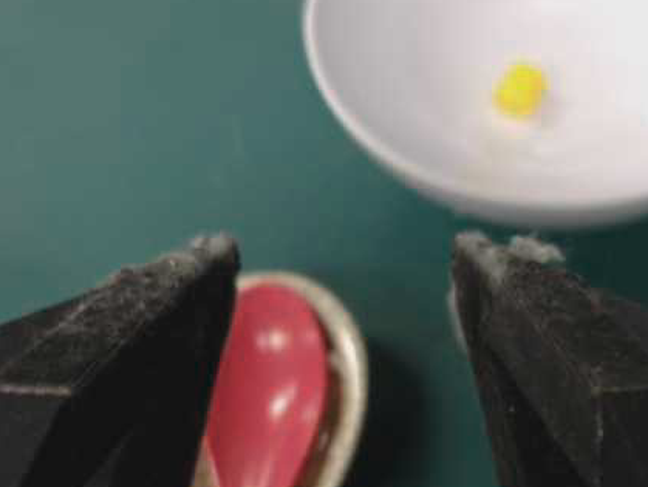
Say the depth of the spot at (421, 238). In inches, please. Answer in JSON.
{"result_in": 13.3}
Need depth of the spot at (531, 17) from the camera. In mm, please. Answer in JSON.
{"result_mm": 358}
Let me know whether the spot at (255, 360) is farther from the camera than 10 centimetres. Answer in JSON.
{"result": true}
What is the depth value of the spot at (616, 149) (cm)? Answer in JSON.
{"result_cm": 32.8}
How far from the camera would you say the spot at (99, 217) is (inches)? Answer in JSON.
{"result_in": 14.4}
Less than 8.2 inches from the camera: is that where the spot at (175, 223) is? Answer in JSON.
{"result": false}
